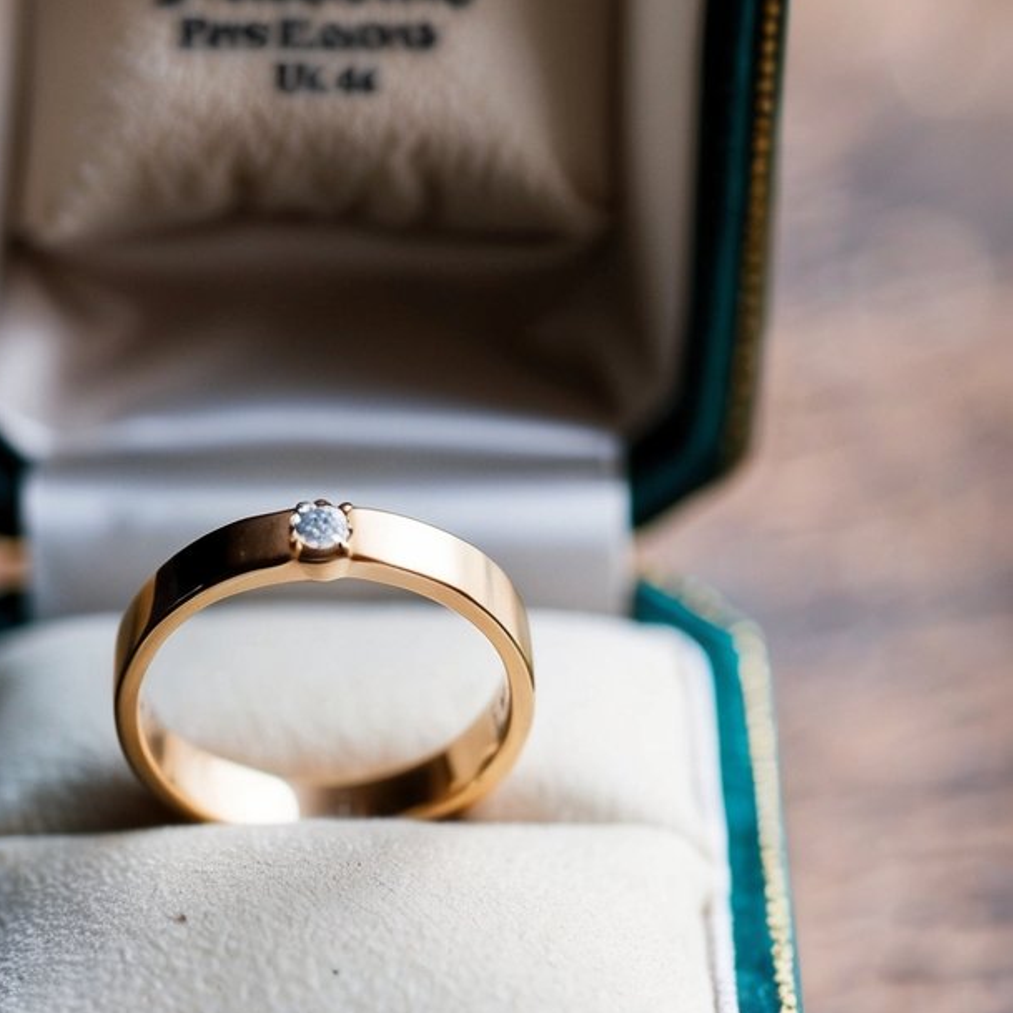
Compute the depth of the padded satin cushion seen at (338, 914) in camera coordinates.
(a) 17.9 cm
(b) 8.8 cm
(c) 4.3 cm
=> a
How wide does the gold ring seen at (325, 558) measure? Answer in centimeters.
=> 2.0 cm
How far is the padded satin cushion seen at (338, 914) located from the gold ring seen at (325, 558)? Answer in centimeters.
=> 1.8 cm
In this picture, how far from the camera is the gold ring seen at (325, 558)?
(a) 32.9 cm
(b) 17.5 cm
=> b
